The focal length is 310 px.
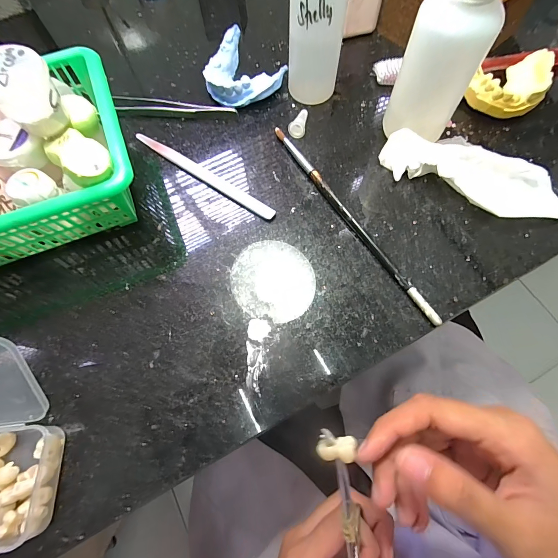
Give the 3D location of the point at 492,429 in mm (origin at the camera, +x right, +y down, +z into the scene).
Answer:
(101, 71, 148)

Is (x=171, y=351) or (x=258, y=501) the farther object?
(x=258, y=501)

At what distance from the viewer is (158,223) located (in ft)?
0.764

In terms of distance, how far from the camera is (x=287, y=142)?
249mm

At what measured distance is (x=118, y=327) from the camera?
0.671 feet

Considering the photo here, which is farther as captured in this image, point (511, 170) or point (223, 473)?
point (223, 473)

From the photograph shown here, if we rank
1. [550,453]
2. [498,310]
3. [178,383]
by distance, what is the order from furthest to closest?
1. [498,310]
2. [178,383]
3. [550,453]

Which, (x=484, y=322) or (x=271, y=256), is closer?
(x=271, y=256)

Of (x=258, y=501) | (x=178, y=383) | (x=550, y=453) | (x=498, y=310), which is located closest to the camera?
(x=550, y=453)

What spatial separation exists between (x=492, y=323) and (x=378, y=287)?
123.2cm

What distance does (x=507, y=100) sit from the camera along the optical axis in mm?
239

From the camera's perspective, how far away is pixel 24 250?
0.692 feet

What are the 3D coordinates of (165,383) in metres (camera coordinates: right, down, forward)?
(-0.069, 0.064, 0.191)

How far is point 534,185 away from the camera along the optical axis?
9.03 inches

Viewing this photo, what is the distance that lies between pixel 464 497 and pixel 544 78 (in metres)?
0.294

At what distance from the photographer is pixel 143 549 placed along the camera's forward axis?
2.540 feet

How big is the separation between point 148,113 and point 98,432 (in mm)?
249

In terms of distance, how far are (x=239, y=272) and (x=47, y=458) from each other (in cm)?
14.9

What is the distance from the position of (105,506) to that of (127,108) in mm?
292

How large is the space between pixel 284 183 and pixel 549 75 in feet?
0.707

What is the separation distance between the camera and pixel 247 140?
25.8 cm

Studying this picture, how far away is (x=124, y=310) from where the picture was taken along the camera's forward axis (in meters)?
0.208

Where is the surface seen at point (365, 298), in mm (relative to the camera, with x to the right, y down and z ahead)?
(58, 13, 207)
